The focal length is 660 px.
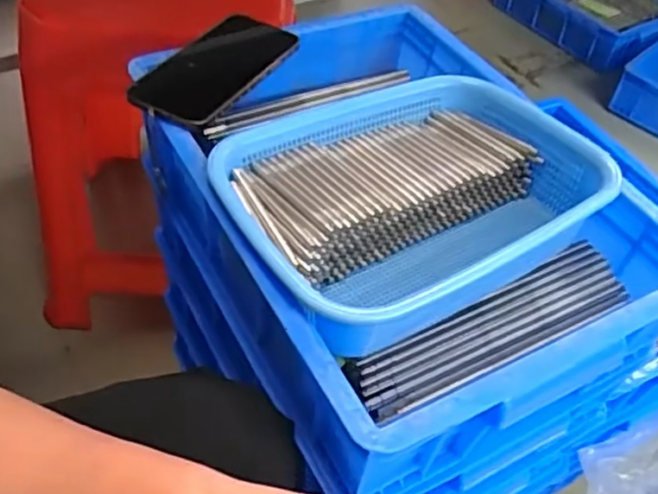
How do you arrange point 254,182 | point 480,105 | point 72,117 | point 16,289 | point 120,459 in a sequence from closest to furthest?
1. point 120,459
2. point 254,182
3. point 480,105
4. point 72,117
5. point 16,289

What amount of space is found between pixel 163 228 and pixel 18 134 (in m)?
0.96

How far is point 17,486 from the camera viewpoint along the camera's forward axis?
313 mm

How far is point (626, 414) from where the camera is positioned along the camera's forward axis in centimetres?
73.2

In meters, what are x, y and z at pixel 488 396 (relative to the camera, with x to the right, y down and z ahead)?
(0.092, 0.086, 0.378)

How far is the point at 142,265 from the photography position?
0.89 metres

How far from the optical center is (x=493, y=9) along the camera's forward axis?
1704 mm

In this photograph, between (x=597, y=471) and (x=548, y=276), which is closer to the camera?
(x=548, y=276)

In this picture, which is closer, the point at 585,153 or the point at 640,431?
the point at 585,153

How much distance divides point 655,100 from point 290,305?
132.6 cm

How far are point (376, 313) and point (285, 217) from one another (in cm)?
12.1

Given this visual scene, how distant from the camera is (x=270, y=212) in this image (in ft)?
1.57

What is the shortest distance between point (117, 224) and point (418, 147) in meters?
0.91

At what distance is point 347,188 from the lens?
504mm

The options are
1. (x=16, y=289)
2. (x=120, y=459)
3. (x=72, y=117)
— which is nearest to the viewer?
(x=120, y=459)

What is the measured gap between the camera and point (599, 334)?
16.55 inches

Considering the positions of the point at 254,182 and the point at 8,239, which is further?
the point at 8,239

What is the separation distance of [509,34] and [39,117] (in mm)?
1288

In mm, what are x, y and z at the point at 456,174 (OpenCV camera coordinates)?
(106, -60, 544)

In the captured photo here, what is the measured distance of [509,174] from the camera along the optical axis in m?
0.56

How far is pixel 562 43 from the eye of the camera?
169.8cm

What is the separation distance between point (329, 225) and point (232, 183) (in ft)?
0.25

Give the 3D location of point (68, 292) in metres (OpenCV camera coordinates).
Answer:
(-0.364, 0.063, 0.919)
